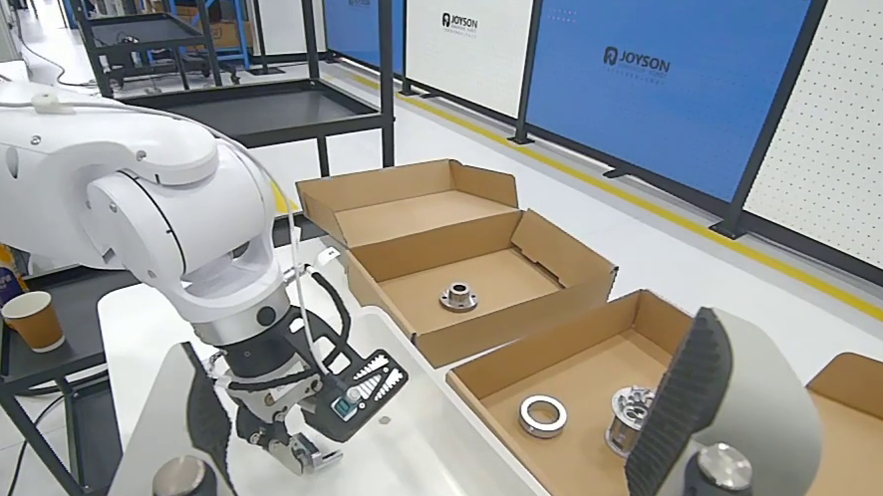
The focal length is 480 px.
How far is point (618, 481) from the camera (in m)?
0.45
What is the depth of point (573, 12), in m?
2.17
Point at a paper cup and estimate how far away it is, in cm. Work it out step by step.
Pixel: (33, 320)
Edges: (22, 294), (43, 353)
Size in pixels = √((43 - 22)² + (353 - 294)²) = 63 px
Actual size ≈ 10.9 cm
Distance = focal length × actual size / size in pixels = 480 × 10.9 / 63 = 83.0 cm
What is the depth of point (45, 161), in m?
0.27
